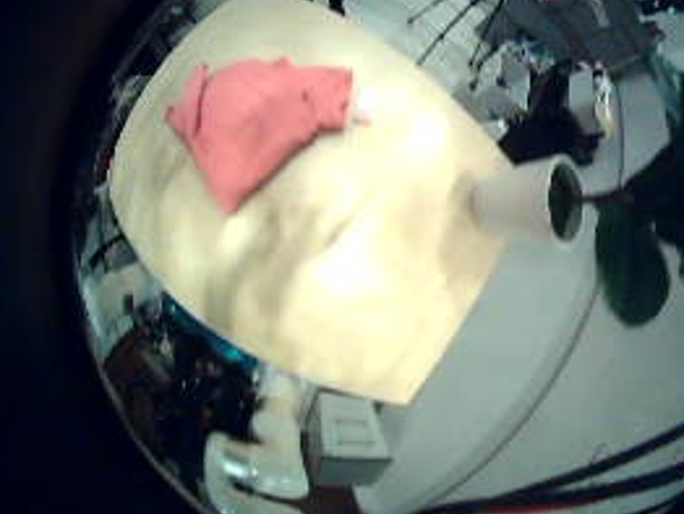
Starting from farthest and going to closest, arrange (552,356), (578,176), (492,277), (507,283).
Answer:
(492,277) → (507,283) → (552,356) → (578,176)

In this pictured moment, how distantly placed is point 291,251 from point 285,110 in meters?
0.264

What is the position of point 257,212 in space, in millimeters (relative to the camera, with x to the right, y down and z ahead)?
(-168, -80, 386)

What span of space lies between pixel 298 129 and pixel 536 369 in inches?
40.93

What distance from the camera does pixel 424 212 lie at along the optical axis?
391mm

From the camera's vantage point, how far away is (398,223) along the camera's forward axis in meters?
0.394

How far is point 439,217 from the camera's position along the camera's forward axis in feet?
1.291

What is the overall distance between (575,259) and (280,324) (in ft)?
3.397

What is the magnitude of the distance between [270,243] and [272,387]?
0.990 ft

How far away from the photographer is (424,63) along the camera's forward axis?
0.925m

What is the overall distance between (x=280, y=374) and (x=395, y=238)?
414mm

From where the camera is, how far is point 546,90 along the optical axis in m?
0.478

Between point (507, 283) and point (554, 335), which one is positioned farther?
point (507, 283)

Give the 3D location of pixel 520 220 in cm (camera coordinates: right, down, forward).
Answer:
(31.3, -6.3, 24.5)

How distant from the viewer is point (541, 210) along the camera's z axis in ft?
0.629

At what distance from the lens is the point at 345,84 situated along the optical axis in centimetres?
32.5

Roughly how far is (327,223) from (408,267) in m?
0.194

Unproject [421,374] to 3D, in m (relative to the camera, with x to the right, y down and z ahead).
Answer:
(0.191, 0.334, 0.474)

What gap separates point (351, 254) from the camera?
1.327 feet

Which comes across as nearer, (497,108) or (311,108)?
(311,108)

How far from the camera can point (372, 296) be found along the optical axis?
0.423 meters

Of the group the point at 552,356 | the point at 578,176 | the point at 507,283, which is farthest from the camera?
the point at 507,283

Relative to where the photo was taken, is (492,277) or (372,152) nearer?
(372,152)
